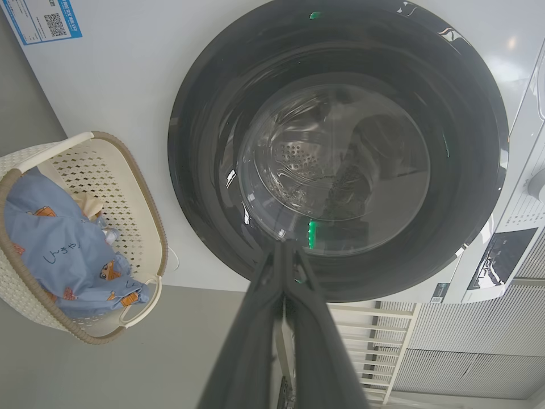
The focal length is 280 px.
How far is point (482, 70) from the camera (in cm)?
29.9
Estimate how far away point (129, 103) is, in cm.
39.3
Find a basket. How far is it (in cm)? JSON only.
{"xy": [88, 163], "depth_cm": 43.2}
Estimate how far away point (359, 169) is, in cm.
45.8
